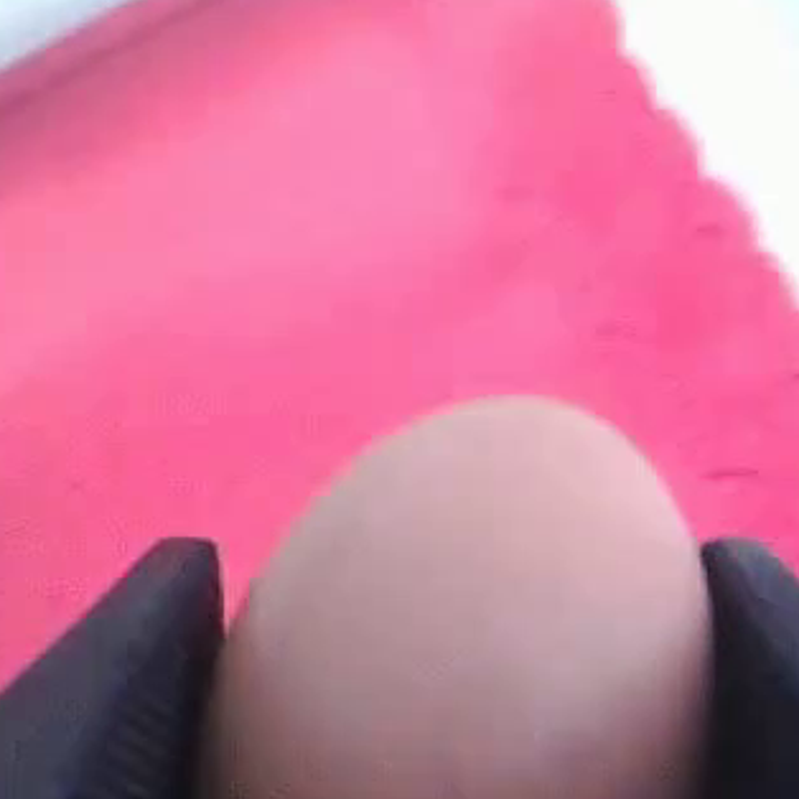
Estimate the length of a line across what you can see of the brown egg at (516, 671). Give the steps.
Actual size: about 4.0 cm
Opposite edges: (220, 671), (708, 671)
Size in the image = 708 - 220 = 488 px
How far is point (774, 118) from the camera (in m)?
0.299
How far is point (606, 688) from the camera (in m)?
0.092
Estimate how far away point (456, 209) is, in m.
0.269
